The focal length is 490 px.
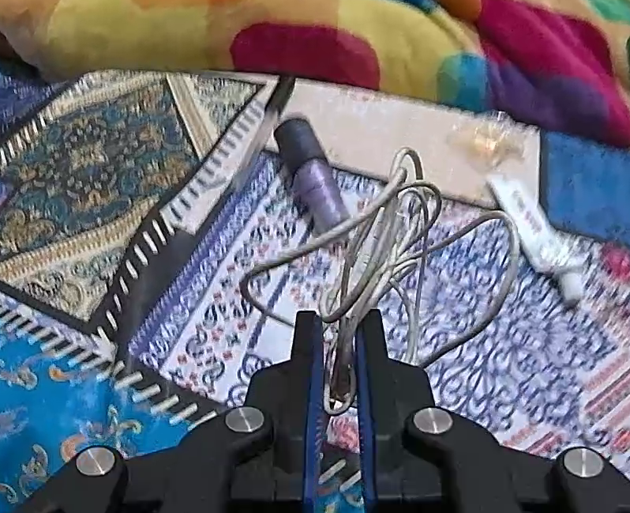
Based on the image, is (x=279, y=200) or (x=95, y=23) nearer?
(x=279, y=200)

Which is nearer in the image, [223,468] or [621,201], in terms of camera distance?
[223,468]

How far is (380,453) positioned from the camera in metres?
0.08

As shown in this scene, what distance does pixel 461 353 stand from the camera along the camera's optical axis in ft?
0.74

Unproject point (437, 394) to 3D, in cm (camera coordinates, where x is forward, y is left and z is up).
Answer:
(21.4, -5.6, -6.4)

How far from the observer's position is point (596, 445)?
0.627 ft

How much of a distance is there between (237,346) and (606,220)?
24.8 centimetres

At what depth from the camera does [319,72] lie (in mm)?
404

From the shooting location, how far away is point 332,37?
1.292 feet

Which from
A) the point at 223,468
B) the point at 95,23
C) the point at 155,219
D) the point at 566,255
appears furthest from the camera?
the point at 95,23

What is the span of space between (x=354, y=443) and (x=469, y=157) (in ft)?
0.69

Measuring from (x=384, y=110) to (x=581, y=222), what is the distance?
16.5cm

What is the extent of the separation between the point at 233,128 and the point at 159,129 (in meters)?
0.06

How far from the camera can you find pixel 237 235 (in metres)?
0.27

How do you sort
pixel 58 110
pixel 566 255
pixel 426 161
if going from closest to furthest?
1. pixel 566 255
2. pixel 426 161
3. pixel 58 110

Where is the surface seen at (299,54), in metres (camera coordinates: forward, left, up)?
(0.400, 0.015, 0.176)

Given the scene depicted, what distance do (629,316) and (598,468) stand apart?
0.723ft

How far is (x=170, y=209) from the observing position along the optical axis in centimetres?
28.3

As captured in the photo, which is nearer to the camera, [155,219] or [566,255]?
[566,255]

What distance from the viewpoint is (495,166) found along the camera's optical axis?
12.33 inches

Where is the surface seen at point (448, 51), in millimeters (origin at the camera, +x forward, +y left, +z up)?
(393, -118, 181)

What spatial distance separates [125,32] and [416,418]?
0.46 m

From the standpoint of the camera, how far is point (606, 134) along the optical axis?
36.0 cm
